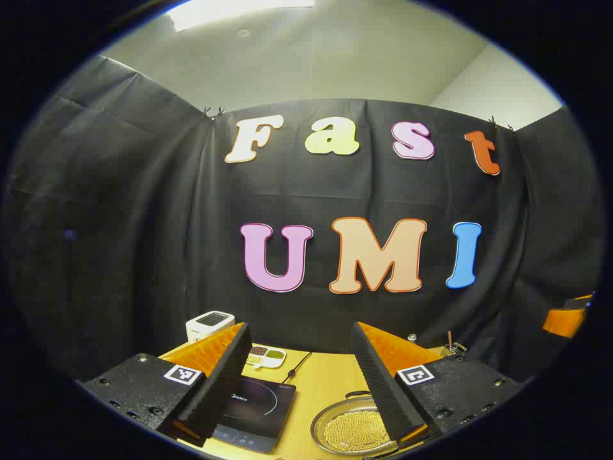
### Depth to the spot at (x=389, y=126), please. Measure in m.
Close to 0.73 m.

### Kindly provide the distance between the spot at (x=389, y=126) and the spot at (x=281, y=231). Measure in m.
Around 0.69 m.

### is the spot at (x=404, y=101) further away than 0.4 m from cam
Yes.

### Of the spot at (x=186, y=190) and the spot at (x=414, y=197), which is a longer way from the camera?
The spot at (x=186, y=190), by depth.

### in the picture how much farther away the spot at (x=281, y=231) is than the spot at (x=440, y=363)
Measure in m.
Roughly 0.71 m.

### What's the spatial distance between the spot at (x=414, y=197) and the spot at (x=440, y=363) (m)?
Roughly 0.74 m in a straight line.

### More than 0.3 m between the camera and the spot at (x=433, y=162)?
Yes.

### How far is it from the spot at (x=433, y=162) over to the spot at (x=186, y=190) (m)?
~1.11 m

